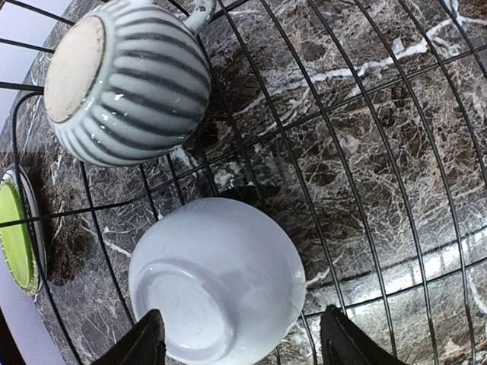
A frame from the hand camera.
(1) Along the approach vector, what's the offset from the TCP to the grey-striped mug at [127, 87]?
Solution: 0.045 meters
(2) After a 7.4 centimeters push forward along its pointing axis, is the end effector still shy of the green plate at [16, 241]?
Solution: Yep
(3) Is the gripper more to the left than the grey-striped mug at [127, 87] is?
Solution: Nope
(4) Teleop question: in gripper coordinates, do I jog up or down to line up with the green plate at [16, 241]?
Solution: Down
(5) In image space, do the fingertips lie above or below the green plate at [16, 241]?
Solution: Below
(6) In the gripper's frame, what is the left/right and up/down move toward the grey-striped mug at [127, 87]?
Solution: Left by 0.050 meters, then up by 0.084 meters
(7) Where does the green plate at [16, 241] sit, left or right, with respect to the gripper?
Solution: Left
